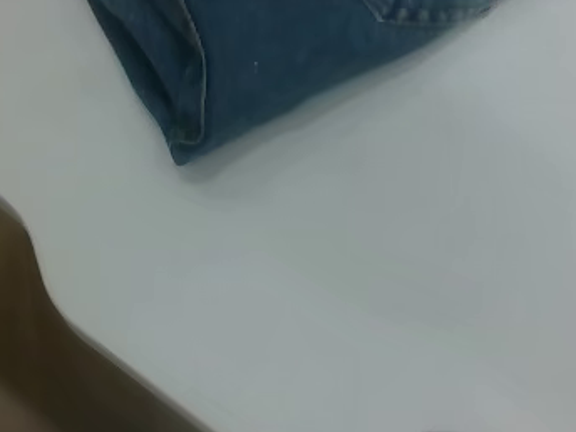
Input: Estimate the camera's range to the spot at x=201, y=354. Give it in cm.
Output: Approximately 39.7cm.
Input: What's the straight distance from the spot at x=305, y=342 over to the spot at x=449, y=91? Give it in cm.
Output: Approximately 13.0cm.
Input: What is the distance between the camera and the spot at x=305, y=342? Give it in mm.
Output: Approximately 399mm.
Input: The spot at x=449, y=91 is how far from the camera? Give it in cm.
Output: Approximately 44.5cm.
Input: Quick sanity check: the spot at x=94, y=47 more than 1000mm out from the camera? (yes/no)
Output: No.
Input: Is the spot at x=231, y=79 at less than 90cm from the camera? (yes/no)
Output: Yes.
